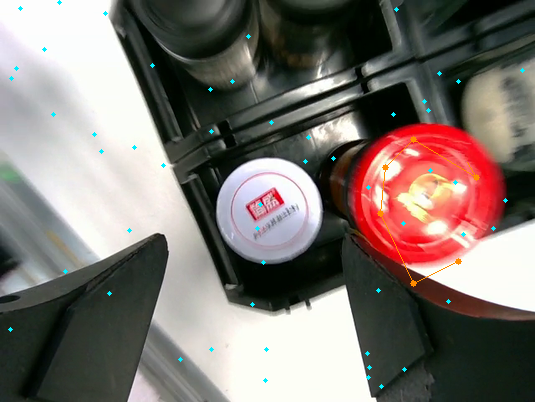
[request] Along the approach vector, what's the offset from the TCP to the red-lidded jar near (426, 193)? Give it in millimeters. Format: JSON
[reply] {"answer_mm": 15}
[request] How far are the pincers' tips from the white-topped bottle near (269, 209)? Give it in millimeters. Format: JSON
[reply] {"answer_mm": 36}
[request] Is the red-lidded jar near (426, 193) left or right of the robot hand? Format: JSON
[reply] {"answer": "right"}
